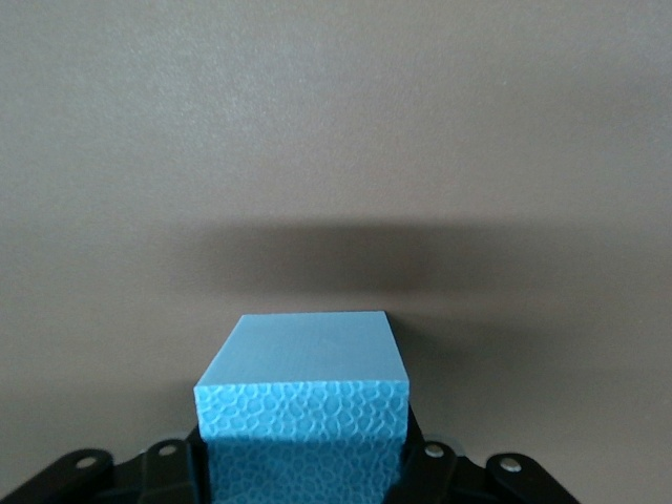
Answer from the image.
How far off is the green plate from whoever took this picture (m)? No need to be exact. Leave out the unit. No green plate visible
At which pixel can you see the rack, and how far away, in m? No rack in view
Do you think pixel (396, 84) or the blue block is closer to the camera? blue block
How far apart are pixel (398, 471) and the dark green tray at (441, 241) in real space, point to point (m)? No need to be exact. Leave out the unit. Dark green tray not visible
